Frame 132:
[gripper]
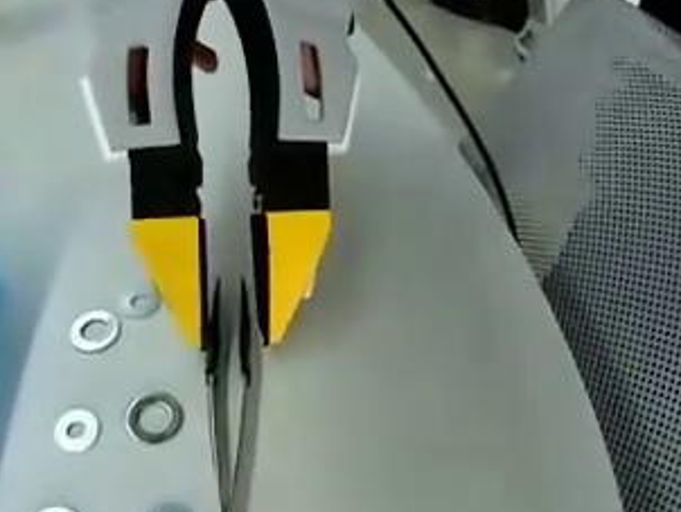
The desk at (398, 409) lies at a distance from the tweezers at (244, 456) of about 56 millimeters.
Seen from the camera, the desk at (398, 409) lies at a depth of 159 millimeters.
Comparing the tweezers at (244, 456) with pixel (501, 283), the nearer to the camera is the tweezers at (244, 456).
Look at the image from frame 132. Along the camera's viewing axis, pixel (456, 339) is 188 millimeters out.
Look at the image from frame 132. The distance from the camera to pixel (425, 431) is 154 millimeters.
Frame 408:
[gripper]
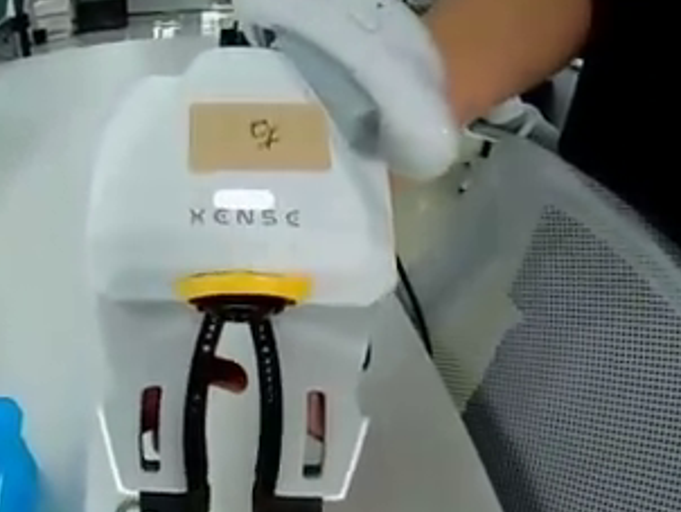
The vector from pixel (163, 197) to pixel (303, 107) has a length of 31 millimeters.
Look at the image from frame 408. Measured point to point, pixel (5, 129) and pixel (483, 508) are 837 millimeters apart.
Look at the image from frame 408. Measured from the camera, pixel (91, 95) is 802 millimeters away.
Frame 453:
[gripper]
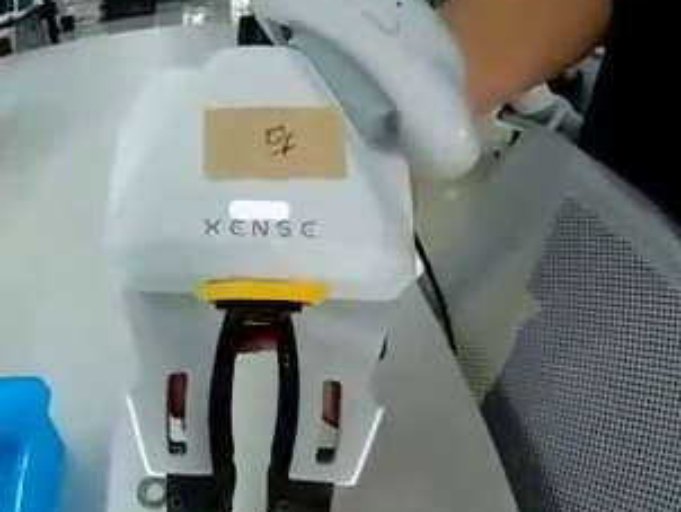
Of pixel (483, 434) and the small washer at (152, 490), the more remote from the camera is pixel (483, 434).
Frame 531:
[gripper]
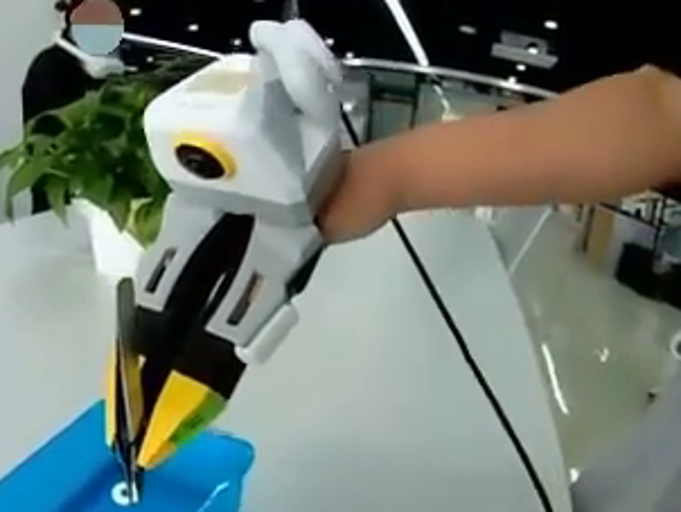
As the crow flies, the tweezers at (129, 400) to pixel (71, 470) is 127 millimeters.
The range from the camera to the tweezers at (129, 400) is 189 millimeters.
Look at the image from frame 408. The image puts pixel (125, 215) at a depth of 78 millimeters.
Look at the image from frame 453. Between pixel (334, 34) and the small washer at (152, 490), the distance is 225 millimeters.
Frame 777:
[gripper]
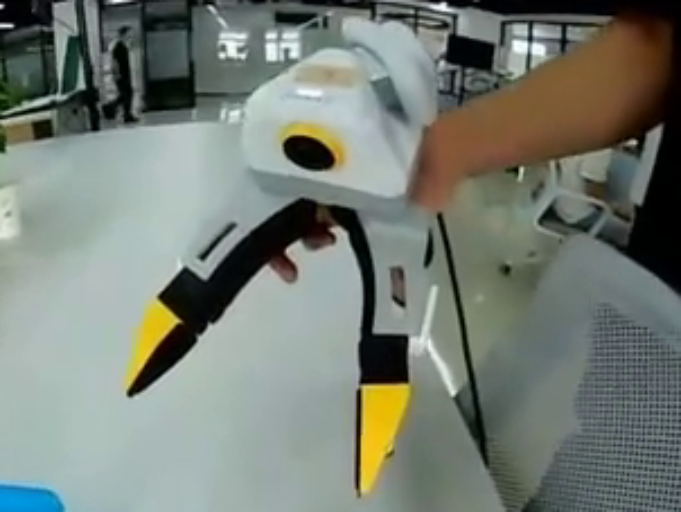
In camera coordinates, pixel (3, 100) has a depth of 458 millimeters.
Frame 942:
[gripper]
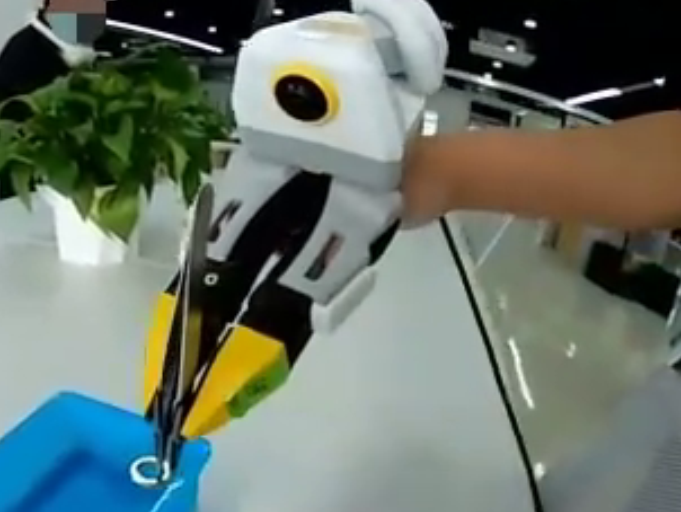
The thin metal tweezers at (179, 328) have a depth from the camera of 174 millimeters.
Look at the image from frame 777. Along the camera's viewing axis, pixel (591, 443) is 256 millimeters out.
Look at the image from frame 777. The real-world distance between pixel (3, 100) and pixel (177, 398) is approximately 442 millimeters.
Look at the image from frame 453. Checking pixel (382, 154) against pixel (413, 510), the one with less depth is pixel (382, 154).
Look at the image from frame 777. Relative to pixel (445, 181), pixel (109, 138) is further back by 1099 millimeters.
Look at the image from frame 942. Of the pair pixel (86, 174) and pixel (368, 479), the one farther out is pixel (86, 174).
